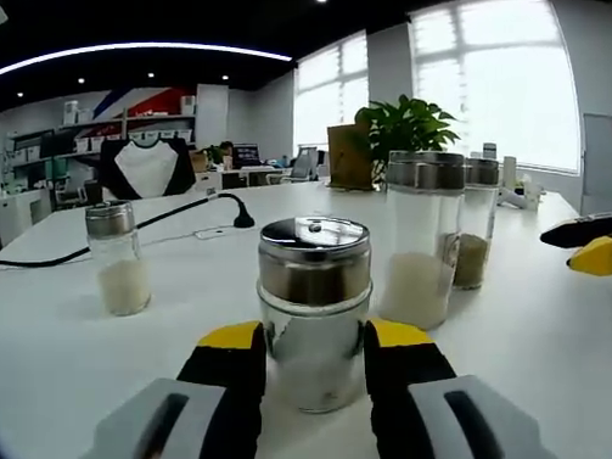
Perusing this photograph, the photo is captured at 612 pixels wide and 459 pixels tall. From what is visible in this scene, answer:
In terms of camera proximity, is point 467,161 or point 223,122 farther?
point 223,122

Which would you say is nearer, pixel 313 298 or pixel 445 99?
pixel 313 298

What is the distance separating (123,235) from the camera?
0.158 meters

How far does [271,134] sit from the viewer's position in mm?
4785

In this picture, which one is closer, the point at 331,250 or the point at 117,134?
the point at 331,250

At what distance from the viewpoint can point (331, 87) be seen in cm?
333.3

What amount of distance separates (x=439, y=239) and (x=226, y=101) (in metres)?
5.554

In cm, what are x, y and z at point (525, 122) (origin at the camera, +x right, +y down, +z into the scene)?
(188.3, -88.1, 143.8)

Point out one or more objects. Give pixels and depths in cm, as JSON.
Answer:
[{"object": "seasoning bottle", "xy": [314, 309], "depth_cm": 8.5}]

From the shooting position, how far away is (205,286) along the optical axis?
228mm

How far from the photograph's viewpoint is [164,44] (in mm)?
2371

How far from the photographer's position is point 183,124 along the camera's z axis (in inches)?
168.11

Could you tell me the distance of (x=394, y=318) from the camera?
165mm

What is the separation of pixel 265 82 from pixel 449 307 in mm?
5654

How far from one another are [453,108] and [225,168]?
2.572 meters

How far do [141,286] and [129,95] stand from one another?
5.440 metres

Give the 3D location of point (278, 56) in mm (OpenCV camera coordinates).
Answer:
(-473, -2689, 3327)

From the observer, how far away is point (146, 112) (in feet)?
12.786
